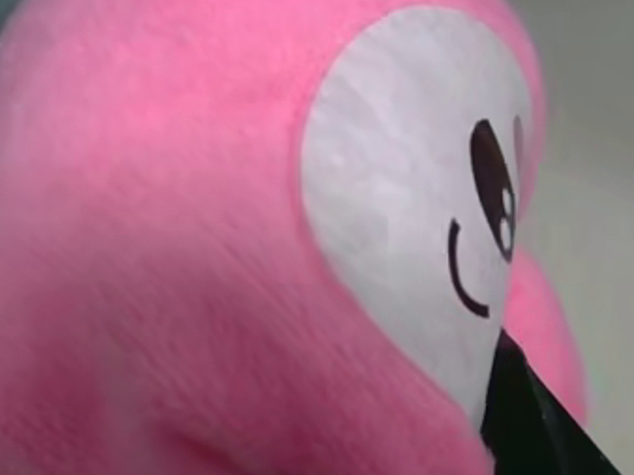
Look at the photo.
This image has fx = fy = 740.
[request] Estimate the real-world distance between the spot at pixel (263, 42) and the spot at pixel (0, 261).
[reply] 2.8cm
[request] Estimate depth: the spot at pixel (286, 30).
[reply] 6.4cm
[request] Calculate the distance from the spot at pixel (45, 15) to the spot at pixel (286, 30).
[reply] 2.4cm
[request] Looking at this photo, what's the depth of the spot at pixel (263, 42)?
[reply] 6.3cm
